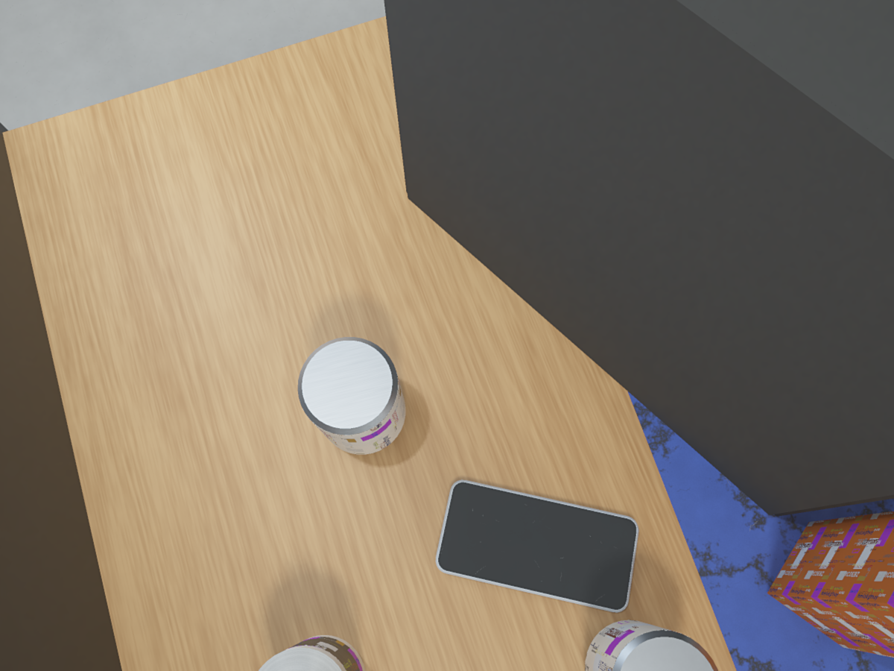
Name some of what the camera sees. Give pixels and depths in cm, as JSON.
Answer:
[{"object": "can", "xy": [352, 394], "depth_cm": 56.4}]

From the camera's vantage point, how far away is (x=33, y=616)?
1.688 feet

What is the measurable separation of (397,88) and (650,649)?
42.4cm

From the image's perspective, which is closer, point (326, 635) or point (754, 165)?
point (754, 165)

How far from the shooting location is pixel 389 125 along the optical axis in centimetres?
75.2

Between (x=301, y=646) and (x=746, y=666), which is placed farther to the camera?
(x=746, y=666)

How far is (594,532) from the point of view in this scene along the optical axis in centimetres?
63.4

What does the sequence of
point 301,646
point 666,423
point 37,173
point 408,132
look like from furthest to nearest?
point 37,173 > point 666,423 > point 408,132 > point 301,646

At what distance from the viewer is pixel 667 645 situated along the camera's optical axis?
1.687 ft

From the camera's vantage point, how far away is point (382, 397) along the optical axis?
56.3 centimetres

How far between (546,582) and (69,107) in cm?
167.6

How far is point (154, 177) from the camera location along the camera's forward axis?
2.419 ft

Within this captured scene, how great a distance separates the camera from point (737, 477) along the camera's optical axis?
24.97 inches

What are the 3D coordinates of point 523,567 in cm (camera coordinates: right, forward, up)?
(6.2, 62.6, -18.8)

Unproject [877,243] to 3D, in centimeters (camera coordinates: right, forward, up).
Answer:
(17.7, 31.8, 3.8)

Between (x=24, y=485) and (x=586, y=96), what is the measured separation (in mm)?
473

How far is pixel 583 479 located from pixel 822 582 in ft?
0.630

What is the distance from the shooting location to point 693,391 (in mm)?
571
